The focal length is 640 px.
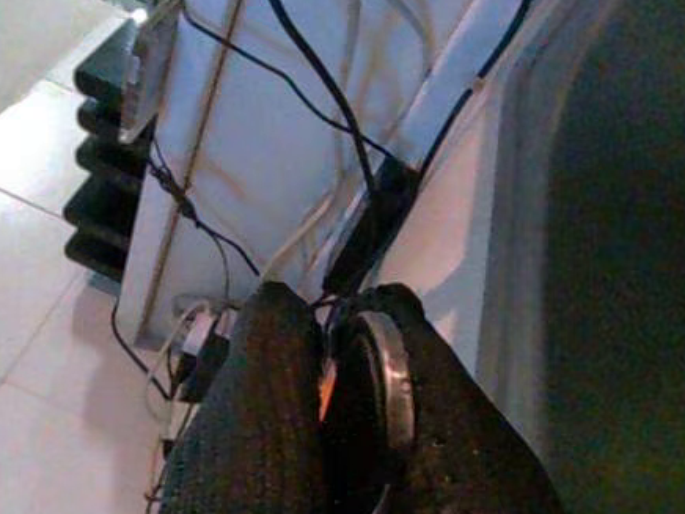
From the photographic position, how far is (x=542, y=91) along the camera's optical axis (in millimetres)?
347

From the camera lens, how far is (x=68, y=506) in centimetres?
74.8

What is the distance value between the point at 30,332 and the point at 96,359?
9.9 centimetres

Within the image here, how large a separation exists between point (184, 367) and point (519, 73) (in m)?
0.51

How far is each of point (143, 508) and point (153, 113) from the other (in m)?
0.51

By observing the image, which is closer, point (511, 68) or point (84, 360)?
point (511, 68)

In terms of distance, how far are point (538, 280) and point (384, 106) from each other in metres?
0.28

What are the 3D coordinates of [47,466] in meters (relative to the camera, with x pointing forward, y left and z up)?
(0.764, 0.369, -0.262)

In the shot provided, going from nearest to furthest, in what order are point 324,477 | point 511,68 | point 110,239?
point 324,477 → point 511,68 → point 110,239

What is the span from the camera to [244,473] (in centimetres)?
6.0

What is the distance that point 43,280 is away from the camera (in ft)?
2.94

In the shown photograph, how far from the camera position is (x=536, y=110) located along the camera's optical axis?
342mm

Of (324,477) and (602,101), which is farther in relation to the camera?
(602,101)

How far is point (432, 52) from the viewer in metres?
0.48

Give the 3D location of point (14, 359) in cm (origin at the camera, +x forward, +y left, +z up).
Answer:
(81.9, 44.4, -13.9)

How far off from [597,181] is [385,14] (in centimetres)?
22.7

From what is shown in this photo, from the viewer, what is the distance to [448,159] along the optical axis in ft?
1.54

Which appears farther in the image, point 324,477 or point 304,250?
point 304,250

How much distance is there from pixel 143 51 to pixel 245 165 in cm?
15.9

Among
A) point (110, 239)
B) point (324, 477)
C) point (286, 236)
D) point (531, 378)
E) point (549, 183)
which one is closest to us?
point (324, 477)

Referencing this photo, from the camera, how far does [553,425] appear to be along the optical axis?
22.5cm

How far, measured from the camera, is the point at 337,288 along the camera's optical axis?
23.35 inches

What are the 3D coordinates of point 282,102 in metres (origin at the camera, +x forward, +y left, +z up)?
(0.529, 0.052, 0.132)
